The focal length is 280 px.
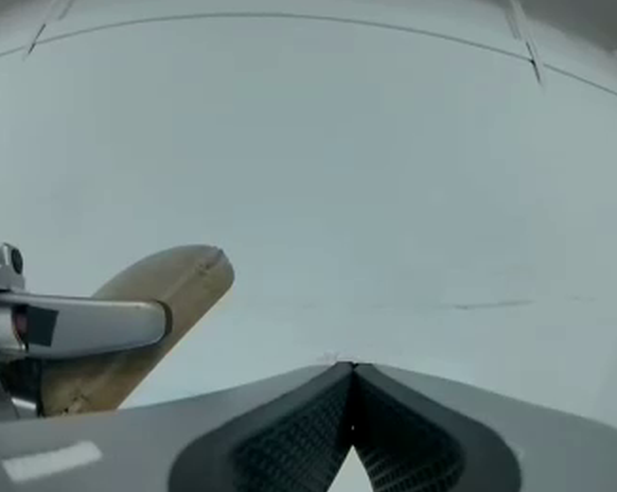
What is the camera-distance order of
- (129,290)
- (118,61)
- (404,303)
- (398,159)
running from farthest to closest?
(118,61) → (398,159) → (404,303) → (129,290)

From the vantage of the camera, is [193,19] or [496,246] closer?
[496,246]

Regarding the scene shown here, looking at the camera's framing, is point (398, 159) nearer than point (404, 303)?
No

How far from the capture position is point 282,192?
2.633 ft

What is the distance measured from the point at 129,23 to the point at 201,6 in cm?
32.0

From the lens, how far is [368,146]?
82.0cm

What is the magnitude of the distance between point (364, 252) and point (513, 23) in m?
1.39

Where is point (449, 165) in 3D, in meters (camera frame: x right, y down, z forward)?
(0.437, -0.252, 0.803)

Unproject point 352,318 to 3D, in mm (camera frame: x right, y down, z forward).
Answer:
(114, 193, 739)

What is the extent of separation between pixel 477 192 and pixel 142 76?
3.990ft

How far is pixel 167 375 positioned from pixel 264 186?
58.2 centimetres

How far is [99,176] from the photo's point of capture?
0.83 m

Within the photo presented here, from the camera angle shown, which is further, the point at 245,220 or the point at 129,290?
the point at 245,220

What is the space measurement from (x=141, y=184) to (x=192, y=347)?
49.6 centimetres

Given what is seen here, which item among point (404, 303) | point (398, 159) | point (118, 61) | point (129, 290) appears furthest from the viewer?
point (118, 61)

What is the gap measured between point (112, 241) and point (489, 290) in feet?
3.67

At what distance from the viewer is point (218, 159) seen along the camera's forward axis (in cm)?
82.2

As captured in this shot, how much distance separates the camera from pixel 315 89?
85.6cm

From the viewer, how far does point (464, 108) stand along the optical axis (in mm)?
837

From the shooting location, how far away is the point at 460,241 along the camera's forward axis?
76.3 cm

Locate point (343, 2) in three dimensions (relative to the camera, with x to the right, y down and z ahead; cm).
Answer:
(10.8, -97.0, 91.9)

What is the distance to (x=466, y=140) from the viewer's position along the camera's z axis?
81.6 centimetres

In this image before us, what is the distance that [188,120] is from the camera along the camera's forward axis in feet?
2.78
